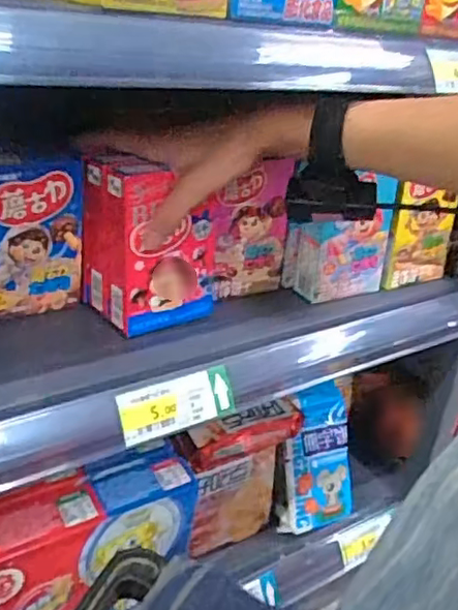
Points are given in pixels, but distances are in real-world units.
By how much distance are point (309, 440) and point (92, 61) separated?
52.8 cm

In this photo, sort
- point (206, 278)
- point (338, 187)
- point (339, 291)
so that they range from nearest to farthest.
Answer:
point (338, 187), point (206, 278), point (339, 291)

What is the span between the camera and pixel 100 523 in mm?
532

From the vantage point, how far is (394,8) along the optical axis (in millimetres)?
461

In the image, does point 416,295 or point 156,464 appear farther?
point 416,295

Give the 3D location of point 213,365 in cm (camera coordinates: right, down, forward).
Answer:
(-1.2, 4.6, 52.3)

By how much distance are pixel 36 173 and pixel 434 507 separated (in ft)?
1.239

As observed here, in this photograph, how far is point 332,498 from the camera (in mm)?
756

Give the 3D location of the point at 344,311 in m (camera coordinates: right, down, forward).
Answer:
(0.112, 0.003, 0.617)

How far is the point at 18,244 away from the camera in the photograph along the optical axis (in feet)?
1.700

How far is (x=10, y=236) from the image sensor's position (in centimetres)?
51.2

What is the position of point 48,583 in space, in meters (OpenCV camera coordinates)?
(-0.143, 0.216, 0.530)

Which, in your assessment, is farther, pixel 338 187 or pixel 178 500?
pixel 178 500

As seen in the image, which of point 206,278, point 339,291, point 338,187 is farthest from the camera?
point 339,291

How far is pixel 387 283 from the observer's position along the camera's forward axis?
0.666 meters

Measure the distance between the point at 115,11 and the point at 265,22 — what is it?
11.3cm

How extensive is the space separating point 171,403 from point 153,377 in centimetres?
2.4

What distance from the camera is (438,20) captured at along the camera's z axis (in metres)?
0.494

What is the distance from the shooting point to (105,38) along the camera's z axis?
1.097ft

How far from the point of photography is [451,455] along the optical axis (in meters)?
0.438

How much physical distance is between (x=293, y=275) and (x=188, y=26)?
1.051 feet

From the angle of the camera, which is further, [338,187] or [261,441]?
[261,441]

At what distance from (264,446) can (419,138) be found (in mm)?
384
